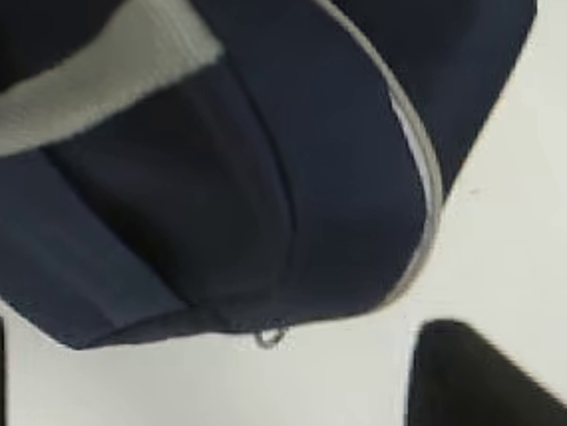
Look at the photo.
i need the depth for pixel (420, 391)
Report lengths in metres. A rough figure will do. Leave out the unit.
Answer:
0.12
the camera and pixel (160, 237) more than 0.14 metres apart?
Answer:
Yes.
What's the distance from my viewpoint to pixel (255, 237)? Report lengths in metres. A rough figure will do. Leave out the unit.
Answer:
0.23
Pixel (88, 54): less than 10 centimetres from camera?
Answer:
No.
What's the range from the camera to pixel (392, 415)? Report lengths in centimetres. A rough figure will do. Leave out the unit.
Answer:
44
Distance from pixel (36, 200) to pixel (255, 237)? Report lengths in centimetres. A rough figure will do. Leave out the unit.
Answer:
9
